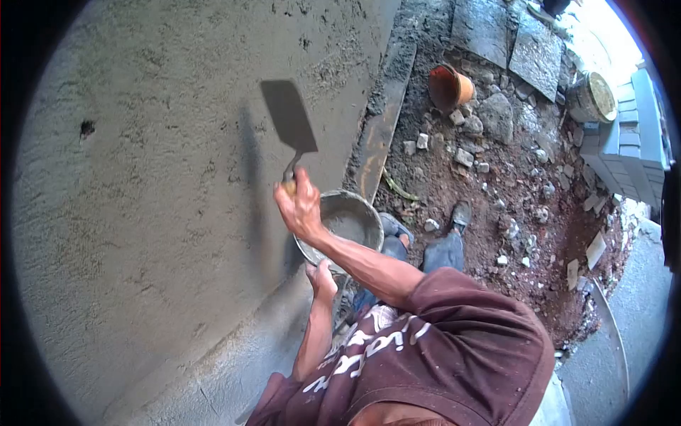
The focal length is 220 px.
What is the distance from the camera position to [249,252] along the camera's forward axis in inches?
18.30

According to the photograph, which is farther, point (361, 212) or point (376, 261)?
point (361, 212)

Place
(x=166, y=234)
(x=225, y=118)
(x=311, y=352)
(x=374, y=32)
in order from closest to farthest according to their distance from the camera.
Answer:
(x=166, y=234), (x=225, y=118), (x=311, y=352), (x=374, y=32)

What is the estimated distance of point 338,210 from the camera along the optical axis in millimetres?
748

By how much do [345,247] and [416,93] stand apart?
44.27 inches

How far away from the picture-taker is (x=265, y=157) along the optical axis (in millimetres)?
413

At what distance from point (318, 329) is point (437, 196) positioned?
1.048 meters

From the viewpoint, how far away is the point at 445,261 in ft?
2.151

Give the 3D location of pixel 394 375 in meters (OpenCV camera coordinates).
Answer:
(0.049, 0.161, 0.175)

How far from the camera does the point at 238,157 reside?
0.338 meters

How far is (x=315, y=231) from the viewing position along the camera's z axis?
0.373 meters

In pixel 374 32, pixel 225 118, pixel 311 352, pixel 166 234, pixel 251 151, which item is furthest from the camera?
pixel 374 32

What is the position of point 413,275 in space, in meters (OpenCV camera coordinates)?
(0.118, 0.104, 0.363)

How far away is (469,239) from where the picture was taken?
122.5 centimetres

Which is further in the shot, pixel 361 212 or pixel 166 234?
pixel 361 212

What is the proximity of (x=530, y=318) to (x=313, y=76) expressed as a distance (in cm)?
59.3

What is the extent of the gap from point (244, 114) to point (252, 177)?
0.129 metres

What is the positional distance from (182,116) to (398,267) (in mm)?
408

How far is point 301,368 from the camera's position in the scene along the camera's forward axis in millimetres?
373

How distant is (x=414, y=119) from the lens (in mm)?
1134

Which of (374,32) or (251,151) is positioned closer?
(251,151)

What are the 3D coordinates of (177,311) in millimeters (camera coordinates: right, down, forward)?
(-299, 168, 275)

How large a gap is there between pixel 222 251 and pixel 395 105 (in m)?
1.109
